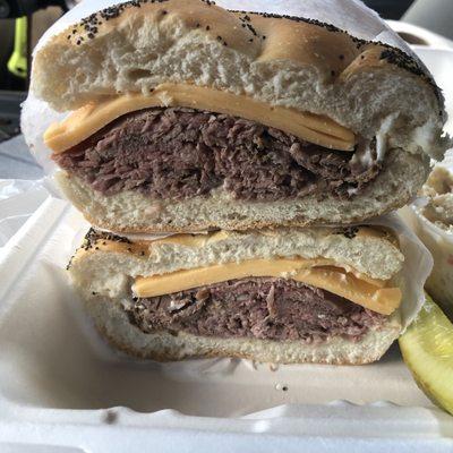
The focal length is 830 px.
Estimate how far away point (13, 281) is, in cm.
27.4
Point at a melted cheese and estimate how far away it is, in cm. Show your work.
Position in the image: (201, 102)
Opposite edges: (51, 125), (352, 134)
Span in the image = √((352 − 51)² + (134 − 125)²) = 301 px
Actual span ≈ 9.0 cm
Depth = focal length × actual span ÷ span in the image = 830 × 9.0 ÷ 301 = 24.8 cm
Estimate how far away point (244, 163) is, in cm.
25.6
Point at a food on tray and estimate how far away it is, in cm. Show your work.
Position in the image: (246, 295)
Opposite edges: (78, 290), (400, 297)
Span in the image = √((400 − 78)² + (297 − 290)²) = 322 px
Actual span ≈ 11.0 cm
Depth = focal length × actual span ÷ span in the image = 830 × 11.0 ÷ 322 = 28.4 cm
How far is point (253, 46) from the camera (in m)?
0.243
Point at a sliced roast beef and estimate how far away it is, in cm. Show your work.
Position in the image: (210, 157)
Opposite edges: (56, 155), (377, 171)
Span in the image = √((377 − 56)² + (171 − 155)²) = 321 px
Actual span ≈ 10.0 cm
Depth = focal length × actual span ÷ span in the image = 830 × 10.0 ÷ 321 = 25.9 cm
